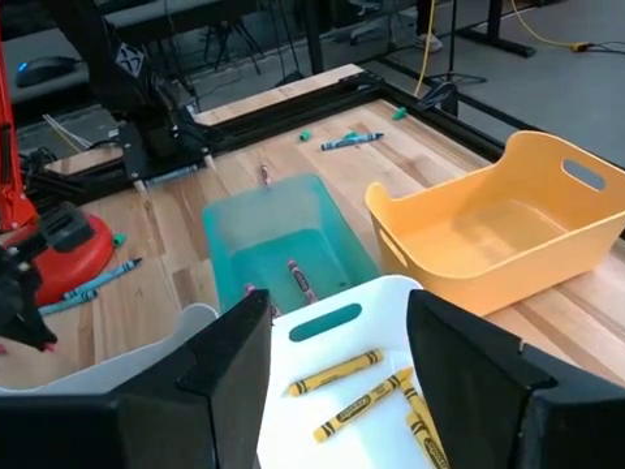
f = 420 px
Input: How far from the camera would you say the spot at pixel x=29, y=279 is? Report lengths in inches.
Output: 13.1 inches
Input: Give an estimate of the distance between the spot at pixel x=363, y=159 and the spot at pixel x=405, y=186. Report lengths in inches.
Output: 3.4 inches
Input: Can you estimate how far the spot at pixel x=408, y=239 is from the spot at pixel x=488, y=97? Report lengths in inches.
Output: 93.7 inches
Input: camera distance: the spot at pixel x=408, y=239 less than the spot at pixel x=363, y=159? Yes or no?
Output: yes
